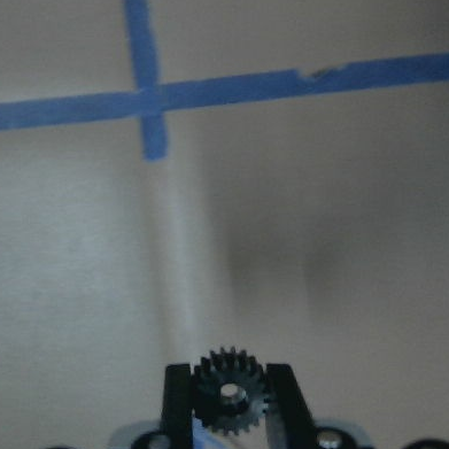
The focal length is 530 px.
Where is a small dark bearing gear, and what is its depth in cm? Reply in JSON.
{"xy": [230, 392], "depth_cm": 15.5}
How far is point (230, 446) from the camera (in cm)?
21.6
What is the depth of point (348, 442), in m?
0.113
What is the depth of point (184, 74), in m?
0.195
